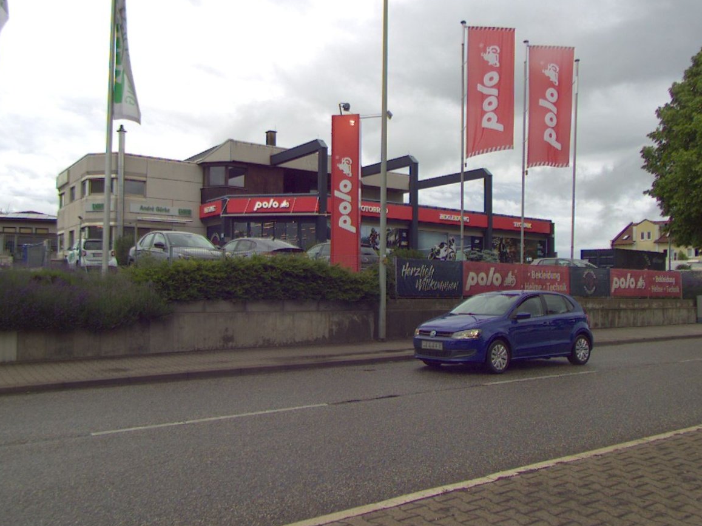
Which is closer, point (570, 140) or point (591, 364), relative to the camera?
point (591, 364)

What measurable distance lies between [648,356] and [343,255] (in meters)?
7.24

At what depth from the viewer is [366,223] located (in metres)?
37.1

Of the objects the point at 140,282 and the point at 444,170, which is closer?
the point at 140,282

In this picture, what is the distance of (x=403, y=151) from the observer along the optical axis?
129 ft

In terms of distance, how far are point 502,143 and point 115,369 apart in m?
13.1

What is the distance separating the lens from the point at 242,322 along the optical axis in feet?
42.6

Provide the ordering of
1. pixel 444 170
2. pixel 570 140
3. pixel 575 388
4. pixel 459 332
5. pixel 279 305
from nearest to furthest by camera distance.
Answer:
pixel 575 388, pixel 459 332, pixel 279 305, pixel 570 140, pixel 444 170

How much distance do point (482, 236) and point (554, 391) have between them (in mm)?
35709

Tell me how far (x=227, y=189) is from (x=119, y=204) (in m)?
6.72

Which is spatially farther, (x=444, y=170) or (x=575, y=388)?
(x=444, y=170)

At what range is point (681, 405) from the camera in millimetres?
7514

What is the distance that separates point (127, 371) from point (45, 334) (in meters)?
2.48

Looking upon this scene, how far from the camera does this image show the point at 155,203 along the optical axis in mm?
35907

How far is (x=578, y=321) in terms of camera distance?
12312 millimetres

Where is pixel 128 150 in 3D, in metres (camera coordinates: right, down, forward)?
(-13.50, -6.61, 35.07)

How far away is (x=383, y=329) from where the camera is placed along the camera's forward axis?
51.0ft

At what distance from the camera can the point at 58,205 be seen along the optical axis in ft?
131

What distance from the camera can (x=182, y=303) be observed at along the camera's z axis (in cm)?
1222

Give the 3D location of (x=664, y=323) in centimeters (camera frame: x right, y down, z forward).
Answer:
(1118, 209, 2302)

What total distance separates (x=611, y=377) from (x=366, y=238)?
2762 centimetres

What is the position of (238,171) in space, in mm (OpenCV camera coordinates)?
(-8156, -6316, 42308)

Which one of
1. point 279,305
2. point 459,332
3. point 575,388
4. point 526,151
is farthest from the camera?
point 526,151
